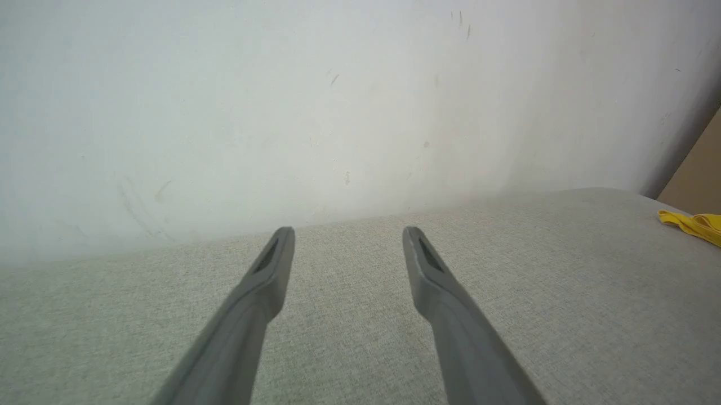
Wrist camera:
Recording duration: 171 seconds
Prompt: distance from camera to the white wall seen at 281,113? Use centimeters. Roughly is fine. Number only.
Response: 32

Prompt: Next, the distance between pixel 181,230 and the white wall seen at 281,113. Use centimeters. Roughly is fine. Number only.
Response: 19

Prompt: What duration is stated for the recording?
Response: 171 seconds

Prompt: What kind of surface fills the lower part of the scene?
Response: It is a grey surface with a fabric-like texture.

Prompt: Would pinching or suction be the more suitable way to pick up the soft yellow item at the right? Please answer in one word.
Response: Pinching

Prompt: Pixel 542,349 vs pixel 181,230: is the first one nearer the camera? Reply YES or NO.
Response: YES.

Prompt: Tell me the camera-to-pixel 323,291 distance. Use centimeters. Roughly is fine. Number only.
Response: 19

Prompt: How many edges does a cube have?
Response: A cube has twelve edges.

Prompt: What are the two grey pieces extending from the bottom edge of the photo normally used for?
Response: They are normally used for grasping and holding objects.

